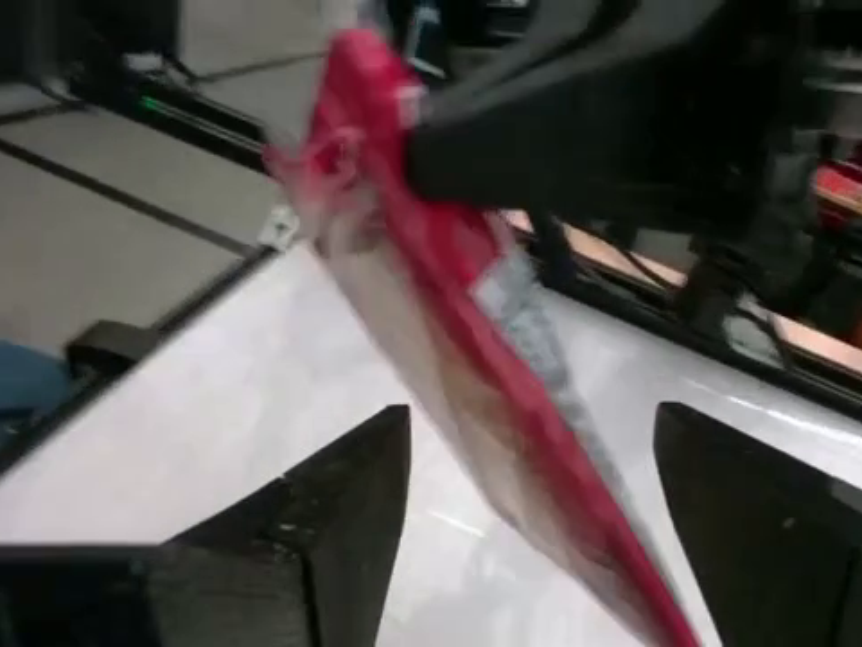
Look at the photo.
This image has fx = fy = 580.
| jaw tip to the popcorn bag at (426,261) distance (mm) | 36 |
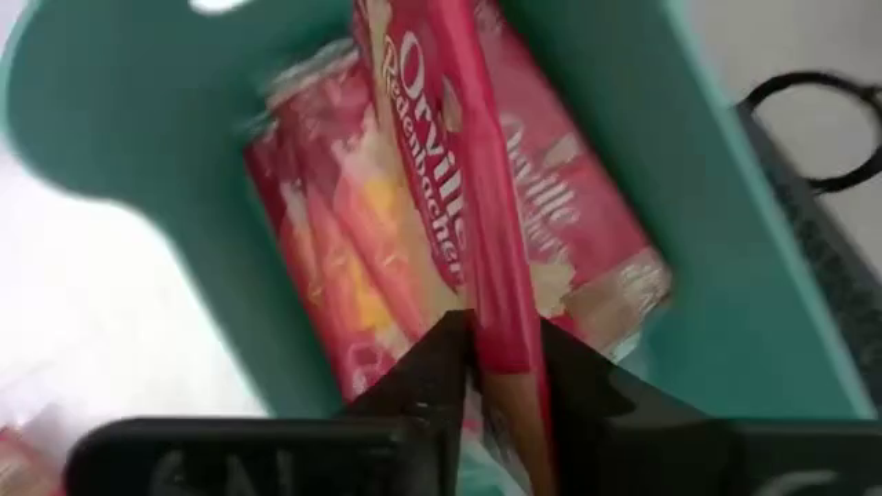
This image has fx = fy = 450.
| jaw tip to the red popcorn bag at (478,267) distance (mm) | 39 |
